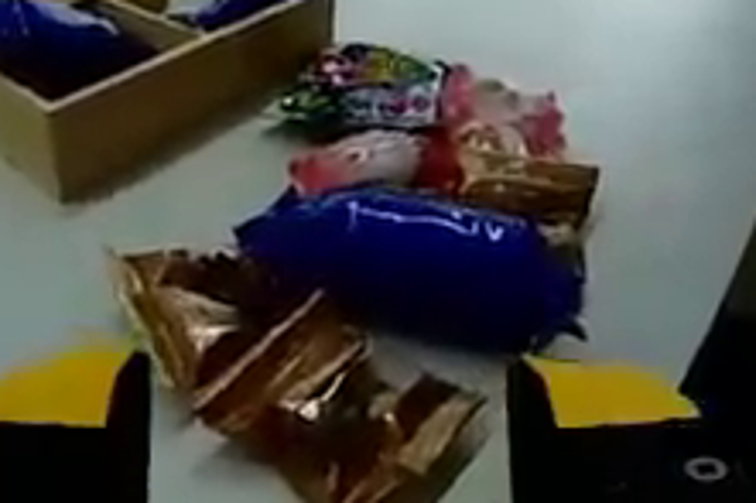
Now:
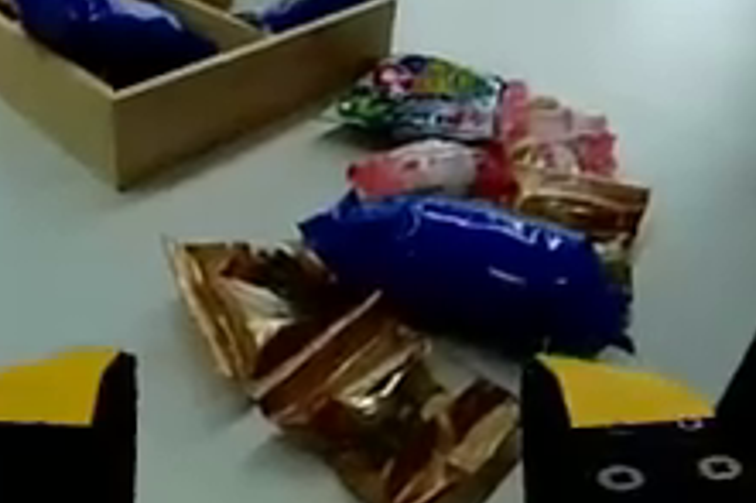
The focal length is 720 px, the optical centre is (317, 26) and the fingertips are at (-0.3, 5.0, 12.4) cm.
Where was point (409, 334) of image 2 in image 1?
[352, 333]
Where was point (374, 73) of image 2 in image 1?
[315, 65]
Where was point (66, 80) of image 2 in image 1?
[4, 95]
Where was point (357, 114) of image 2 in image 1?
[299, 109]
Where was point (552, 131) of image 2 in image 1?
[497, 113]
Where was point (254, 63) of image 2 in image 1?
[191, 64]
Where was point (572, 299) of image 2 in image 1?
[522, 287]
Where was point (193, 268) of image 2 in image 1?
[132, 279]
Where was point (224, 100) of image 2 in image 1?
[163, 104]
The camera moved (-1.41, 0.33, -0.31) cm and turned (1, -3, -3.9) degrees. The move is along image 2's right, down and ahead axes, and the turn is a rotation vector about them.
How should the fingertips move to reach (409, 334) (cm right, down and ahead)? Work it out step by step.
In image 1: (352, 333)
Lens distortion: too large to triangulate
Estimated depth ≈ 20.9 cm
Right of the camera ≈ 2.9 cm
Down from the camera ≈ 9.6 cm
From the fingertips = (right, down, depth) - fingertips = (2.9, 9.6, 20.9) - (-0.3, 5.0, 12.4) = (3.2, 4.6, 8.5) cm
Between the fingers? no
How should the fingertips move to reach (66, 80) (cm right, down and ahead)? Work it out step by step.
In image 1: (4, 95)
Lens distortion: too large to triangulate
Estimated depth ≈ 31.0 cm
Right of the camera ≈ -11.3 cm
Down from the camera ≈ 2.4 cm
From the fingertips = (right, down, depth) - fingertips = (-11.3, 2.4, 31.0) - (-0.3, 5.0, 12.4) = (-11.0, -2.6, 18.6) cm
Between the fingers? no
